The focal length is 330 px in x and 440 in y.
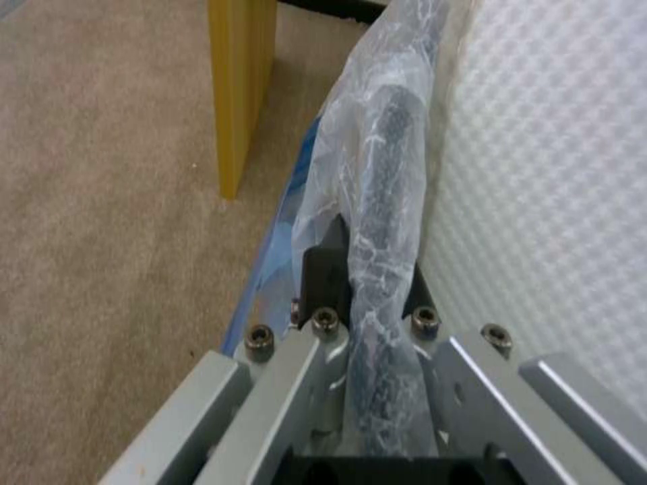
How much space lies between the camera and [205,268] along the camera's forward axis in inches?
17.79

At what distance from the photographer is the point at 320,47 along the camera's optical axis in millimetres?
826

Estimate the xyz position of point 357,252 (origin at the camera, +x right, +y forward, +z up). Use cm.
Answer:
(1.1, 10.5, -0.2)

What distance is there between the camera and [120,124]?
1.883 feet

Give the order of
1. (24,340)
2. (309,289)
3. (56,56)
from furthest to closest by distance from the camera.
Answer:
(56,56)
(24,340)
(309,289)

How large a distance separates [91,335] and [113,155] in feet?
0.823

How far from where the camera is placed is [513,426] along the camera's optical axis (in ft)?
0.214

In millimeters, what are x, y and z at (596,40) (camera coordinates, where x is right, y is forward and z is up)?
(111, 133, 62)

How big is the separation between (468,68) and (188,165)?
0.491 meters

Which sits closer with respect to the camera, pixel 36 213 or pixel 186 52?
pixel 36 213

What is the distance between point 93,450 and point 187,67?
0.571 m

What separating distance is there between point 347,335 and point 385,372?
0.013 metres

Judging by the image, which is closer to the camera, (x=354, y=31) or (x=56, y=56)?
(x=56, y=56)

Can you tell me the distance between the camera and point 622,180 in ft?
0.439

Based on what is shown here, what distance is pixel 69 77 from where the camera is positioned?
61.8 cm

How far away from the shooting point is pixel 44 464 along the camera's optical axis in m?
0.315

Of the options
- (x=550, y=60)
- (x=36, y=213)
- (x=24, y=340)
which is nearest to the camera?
(x=550, y=60)

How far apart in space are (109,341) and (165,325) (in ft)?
0.200

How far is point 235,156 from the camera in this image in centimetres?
48.5

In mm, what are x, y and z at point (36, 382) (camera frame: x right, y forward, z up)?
(-304, 349, -111)

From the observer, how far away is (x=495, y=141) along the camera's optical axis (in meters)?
0.150

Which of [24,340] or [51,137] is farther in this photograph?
[51,137]

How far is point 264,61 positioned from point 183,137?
183 mm
